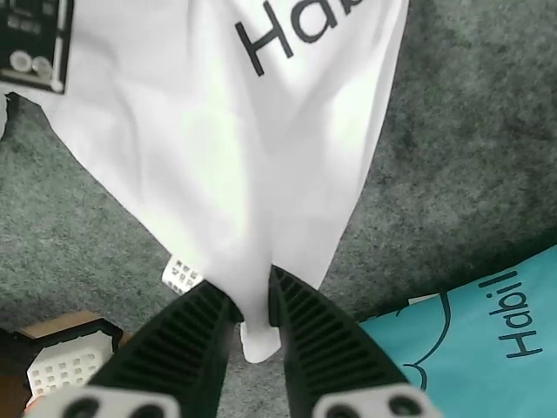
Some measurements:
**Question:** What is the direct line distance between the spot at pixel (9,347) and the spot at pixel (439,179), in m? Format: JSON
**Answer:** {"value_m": 0.29}

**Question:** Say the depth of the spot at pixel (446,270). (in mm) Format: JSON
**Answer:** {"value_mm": 225}

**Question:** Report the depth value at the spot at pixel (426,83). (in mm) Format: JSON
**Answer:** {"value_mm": 179}

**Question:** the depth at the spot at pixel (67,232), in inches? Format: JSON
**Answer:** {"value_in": 9}

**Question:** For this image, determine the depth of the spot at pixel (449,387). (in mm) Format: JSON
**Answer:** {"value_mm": 231}

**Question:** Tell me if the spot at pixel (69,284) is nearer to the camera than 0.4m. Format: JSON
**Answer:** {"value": true}

